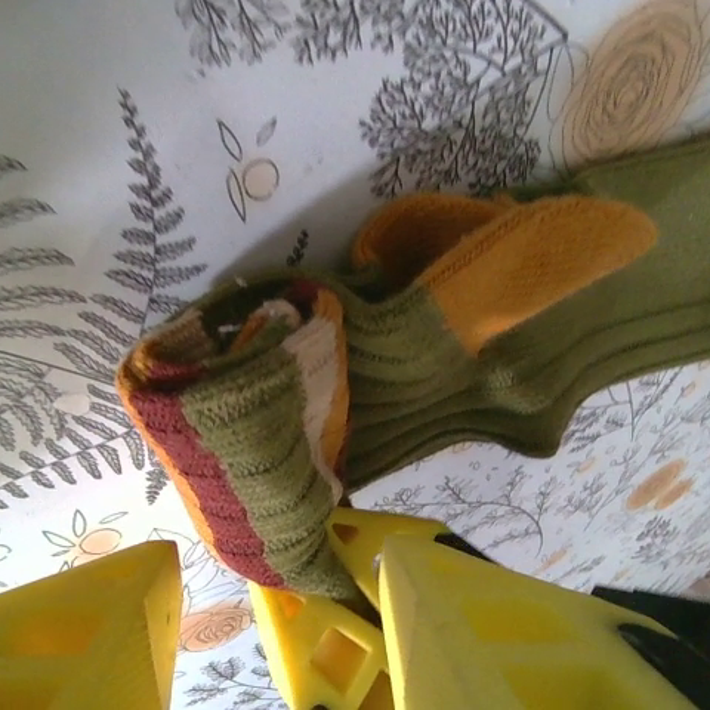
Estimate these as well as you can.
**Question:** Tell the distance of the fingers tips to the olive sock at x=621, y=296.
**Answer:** about 12.6 cm

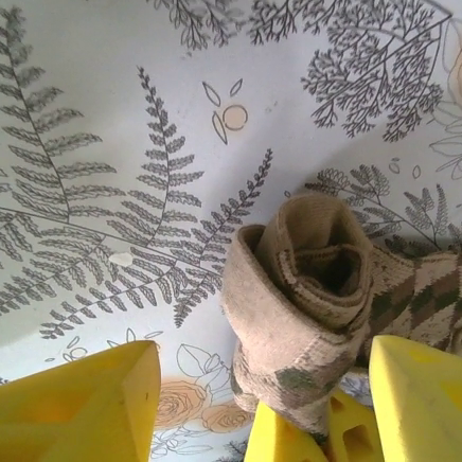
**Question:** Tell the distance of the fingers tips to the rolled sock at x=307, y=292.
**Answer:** about 2.3 cm

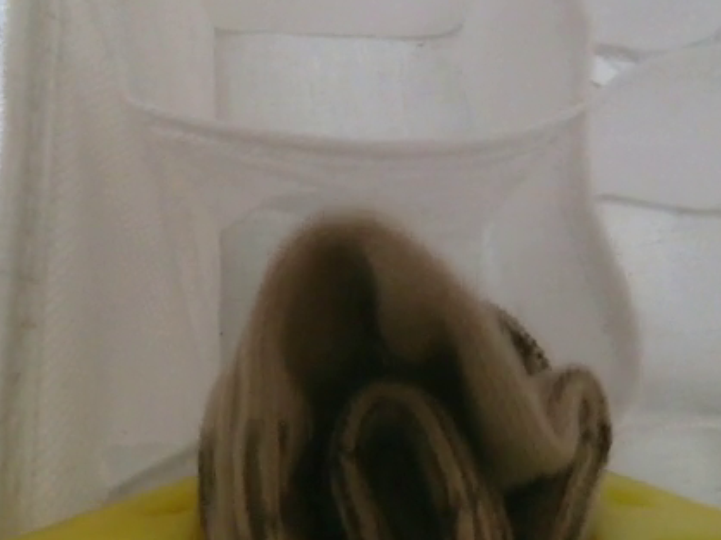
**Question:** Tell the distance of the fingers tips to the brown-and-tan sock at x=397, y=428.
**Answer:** about 2.2 cm

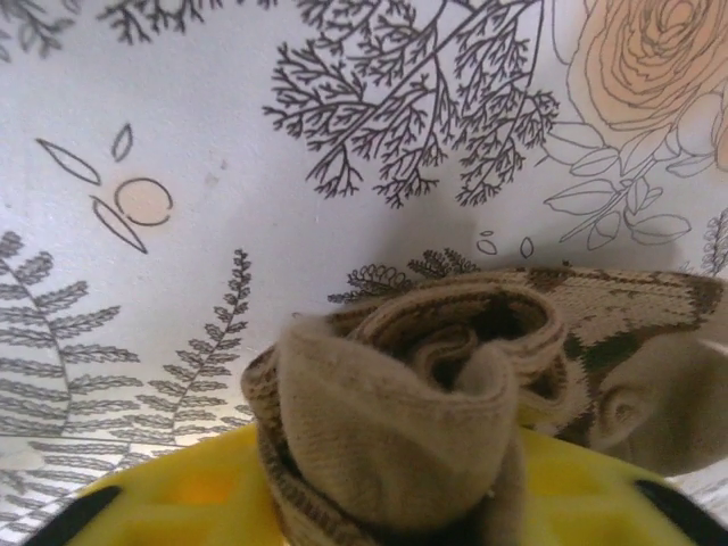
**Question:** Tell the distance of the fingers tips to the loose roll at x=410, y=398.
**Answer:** about 4.2 cm

